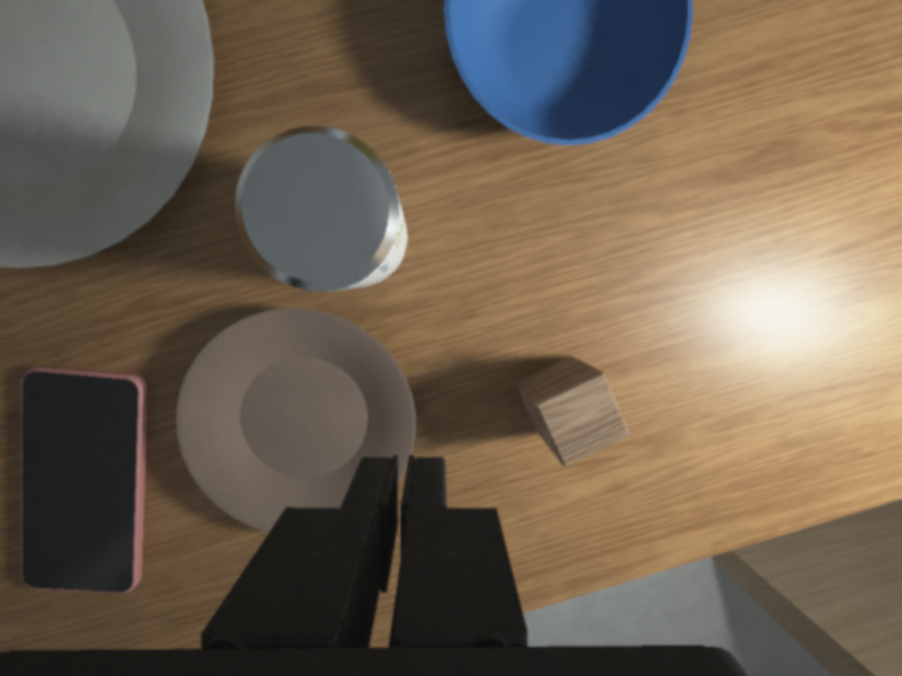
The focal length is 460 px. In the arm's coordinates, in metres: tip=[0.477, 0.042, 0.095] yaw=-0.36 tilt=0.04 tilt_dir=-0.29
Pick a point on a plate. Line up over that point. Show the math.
Plate: pixel (291, 413)
Going straight down, the gripper lands at: (412, 371)
Gap right in the picture ≈ -0.082 m
Gap up in the picture ≈ -0.029 m
Picture right, in the arm's axes = (cos(yaw), sin(yaw)) = (cos(-0.36), sin(-0.36)) = (0.936, -0.352)
Picture up, in the arm's axes = (-sin(yaw), cos(yaw)) = (0.352, 0.936)
Move = gap right × picture right + gap up × picture up = -0.082 × (0.936, -0.352) + (-0.029) × (0.352, 0.936) = (-0.087, 0.002) m
Target = tip + move = (0.477, 0.042) + (-0.087, 0.002) = (0.390, 0.044) m
Distance to move = √((-0.087)² + 0.002²) = 0.087 m
Lined up before the move (within 0.02 m)? 0.087 ≥ 0.02, so no
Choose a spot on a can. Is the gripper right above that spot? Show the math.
Can: pixel (320, 210)
Going straight down, the gripper lands at: (412, 371)
Gap right in the picture ≈ -0.035 m
Gap up in the picture ≈ 0.089 m
Picture right, in the arm's axes = (cos(yaw), sin(yaw)) = (cos(-0.36), sin(-0.36)) = (0.936, -0.352)
Picture up, in the arm's axes = (-sin(yaw), cos(yaw)) = (0.352, 0.936)
Move = gap right × picture right + gap up × picture up = -0.035 × (0.936, -0.352) + 0.089 × (0.352, 0.936) = (-0.001, 0.096) m
Target = tip + move = (0.477, 0.042) + (-0.001, 0.096) = (0.476, 0.138) m
Distance to move = √((-0.001)² + 0.096²) = 0.096 m
Lined up (within 0.02 m)? 0.096 ≥ 0.02, so no
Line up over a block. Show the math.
Block: pixel (572, 409)
Going straight down, the gripper lands at: (412, 371)
Gap right in the picture ≈ 0.095 m
Gap up in the picture ≈ -0.010 m
Picture right, in the arm's axes = (cos(yaw), sin(yaw)) = (cos(-0.36), sin(-0.36)) = (0.936, -0.352)
Picture up, in the arm's axes = (-sin(yaw), cos(yaw)) = (0.352, 0.936)
Move = gap right × picture right + gap up × picture up = 0.095 × (0.936, -0.352) + (-0.010) × (0.352, 0.936) = (0.085, -0.043) m
Target = tip + move = (0.477, 0.042) + (0.085, -0.043) = (0.562, -0.001) m
Distance to move = √(0.085² + (-0.043)²) = 0.095 m
Lined up before the move (within 0.02 m)? 0.095 ≥ 0.02, so no
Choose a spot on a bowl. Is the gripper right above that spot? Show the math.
Bowl: pixel (568, 61)
Going straight down, the gripper lands at: (412, 371)
Gap right in the picture ≈ 0.099 m
Gap up in the picture ≈ 0.204 m
Picture right, in the arm's axes = (cos(yaw), sin(yaw)) = (cos(-0.36), sin(-0.36)) = (0.936, -0.352)
Picture up, in the arm's axes = (-sin(yaw), cos(yaw)) = (0.352, 0.936)
Move = gap right × picture right + gap up × picture up = 0.099 × (0.936, -0.352) + 0.204 × (0.352, 0.936) = (0.164, 0.156) m
Target = tip + move = (0.477, 0.042) + (0.164, 0.156) = (0.641, 0.198) m
Distance to move = √(0.164² + 0.156²) = 0.226 m
Lined up (within 0.02 m)? 0.226 ≥ 0.02, so no
